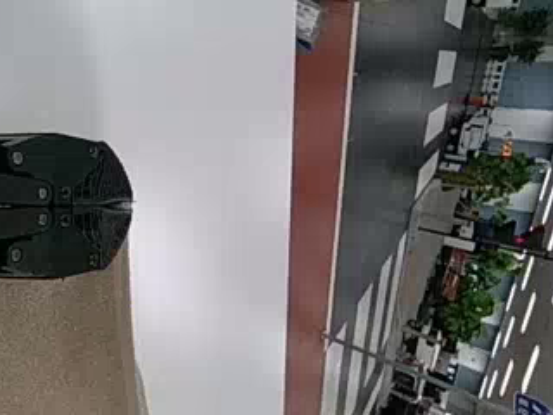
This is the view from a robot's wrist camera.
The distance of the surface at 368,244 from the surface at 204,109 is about four hundred twenty-seven centimetres.
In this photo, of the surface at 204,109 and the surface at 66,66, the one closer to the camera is the surface at 66,66.
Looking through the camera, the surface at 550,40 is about one thousand one hundred thirty-two centimetres away.
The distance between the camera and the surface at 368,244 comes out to four hundred forty-four centimetres.
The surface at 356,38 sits two hundred eighty-two centimetres from the camera.
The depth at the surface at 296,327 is three hundred five centimetres.
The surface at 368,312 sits five hundred sixteen centimetres from the camera.
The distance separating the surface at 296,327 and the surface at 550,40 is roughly one thousand two hundred eighty-three centimetres.
